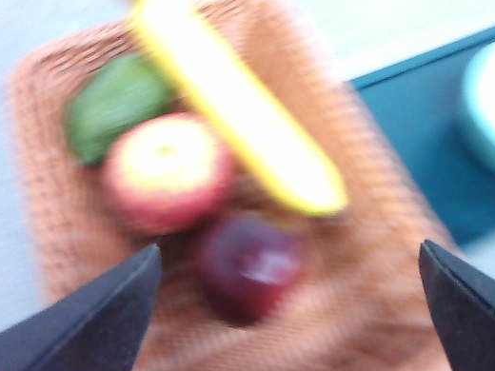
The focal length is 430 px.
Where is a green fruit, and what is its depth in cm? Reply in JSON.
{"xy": [118, 104], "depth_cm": 27.4}
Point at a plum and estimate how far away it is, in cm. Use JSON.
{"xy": [250, 264], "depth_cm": 22.1}
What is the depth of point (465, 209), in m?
0.314
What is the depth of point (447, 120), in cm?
35.1
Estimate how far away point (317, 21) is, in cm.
40.1
